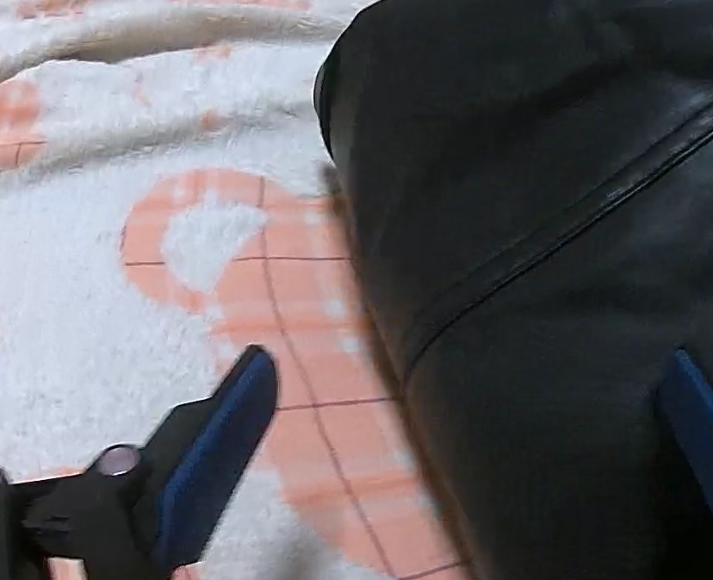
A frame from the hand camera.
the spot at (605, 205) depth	129 millimetres
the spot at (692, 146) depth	115 millimetres
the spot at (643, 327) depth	117 millimetres
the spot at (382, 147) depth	191 millimetres
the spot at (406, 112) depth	179 millimetres
